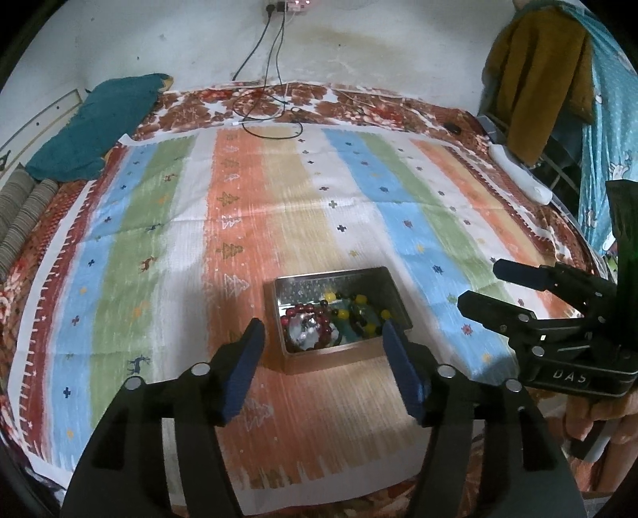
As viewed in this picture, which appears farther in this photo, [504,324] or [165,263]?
[165,263]

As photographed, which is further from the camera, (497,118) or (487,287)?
(497,118)

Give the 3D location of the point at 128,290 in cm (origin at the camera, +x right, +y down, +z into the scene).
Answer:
(-28.1, 4.0, 27.1)

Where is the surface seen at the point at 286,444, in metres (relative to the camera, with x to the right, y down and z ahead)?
(-0.037, 0.185, 0.197)

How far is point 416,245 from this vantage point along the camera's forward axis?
16.75 inches

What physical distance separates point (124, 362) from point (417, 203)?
602 mm

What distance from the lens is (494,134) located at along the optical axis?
0.942 metres

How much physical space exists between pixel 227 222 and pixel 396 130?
0.758 meters

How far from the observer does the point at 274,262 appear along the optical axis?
1.153ft

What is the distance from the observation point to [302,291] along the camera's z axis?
29.0cm

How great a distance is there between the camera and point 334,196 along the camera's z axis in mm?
468

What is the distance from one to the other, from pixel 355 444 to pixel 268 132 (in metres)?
0.720

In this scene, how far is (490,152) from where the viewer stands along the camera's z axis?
2.950 ft

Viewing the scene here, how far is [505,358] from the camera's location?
0.292 metres

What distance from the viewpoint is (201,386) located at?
6.6 cm

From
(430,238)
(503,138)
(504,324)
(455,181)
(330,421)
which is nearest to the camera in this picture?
(504,324)

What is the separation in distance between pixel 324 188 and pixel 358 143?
29.0cm

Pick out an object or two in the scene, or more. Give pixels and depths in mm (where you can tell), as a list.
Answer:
- striped cloth (279, 207): 426 mm
- big bed (459, 116): 941 mm
- shiny metal box (393, 297): 281 mm
- dark green cloth (96, 128)
